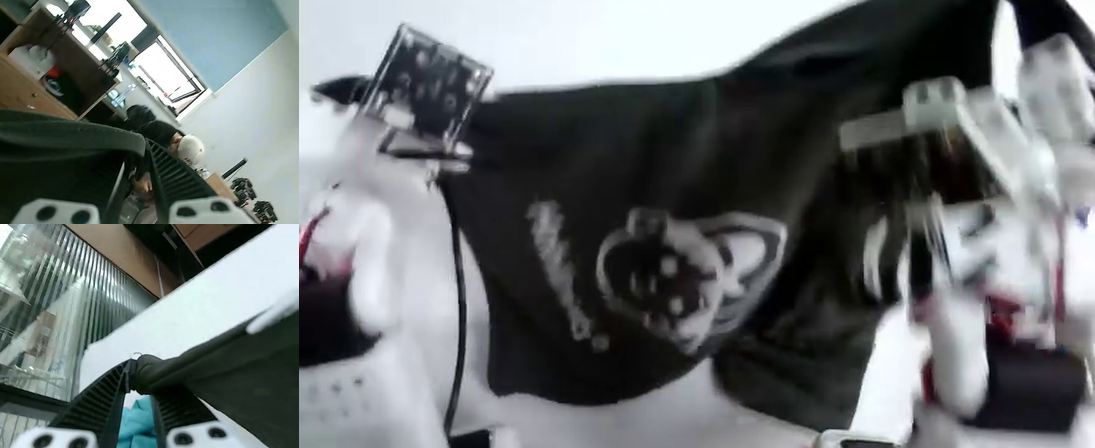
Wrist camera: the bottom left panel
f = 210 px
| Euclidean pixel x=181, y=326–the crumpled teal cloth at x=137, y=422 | 226 mm |
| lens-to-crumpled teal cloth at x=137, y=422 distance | 355 mm |
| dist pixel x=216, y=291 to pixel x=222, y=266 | 69 mm |
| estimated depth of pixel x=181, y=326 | 477 mm |
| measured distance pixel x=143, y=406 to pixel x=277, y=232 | 438 mm |
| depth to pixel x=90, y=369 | 642 mm |
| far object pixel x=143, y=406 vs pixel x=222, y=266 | pixel x=222, y=266 |
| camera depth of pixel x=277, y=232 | 425 mm |
